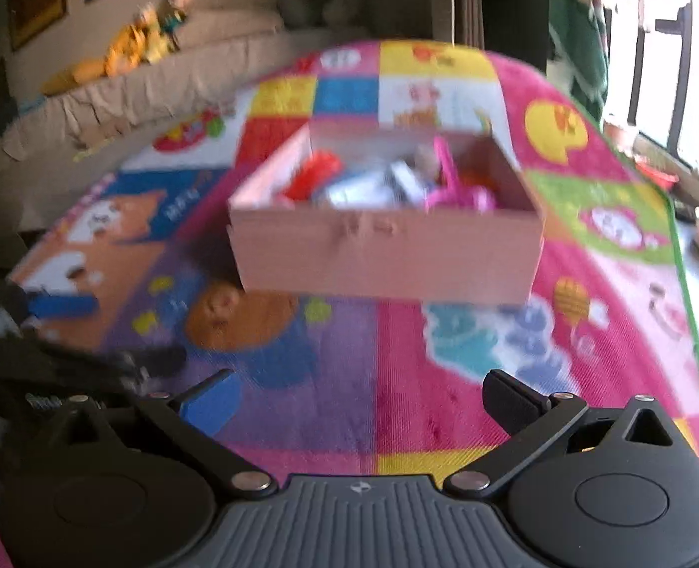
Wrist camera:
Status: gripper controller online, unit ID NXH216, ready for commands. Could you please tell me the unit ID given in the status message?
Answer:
The unit ID is NXH216.
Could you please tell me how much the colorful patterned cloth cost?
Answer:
The photo can't show its price.
What's the z-distance of the box @ (386, 251) from the camera (cm)? Leave out the unit.
Answer:
21.8
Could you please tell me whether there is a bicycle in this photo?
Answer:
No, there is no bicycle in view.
please estimate depth for the surface at (73, 122)
(Unit: cm) Leave out the unit.
Answer:
133.5
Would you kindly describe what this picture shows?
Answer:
A pink open box holding assorted items sits on a colorful cartoon-patterned cloth, with black gripper jaws in the foreground and a couch-like seat with plush toys behind.
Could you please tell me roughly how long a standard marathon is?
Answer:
A standard marathon is about 42.2 kilometers long.
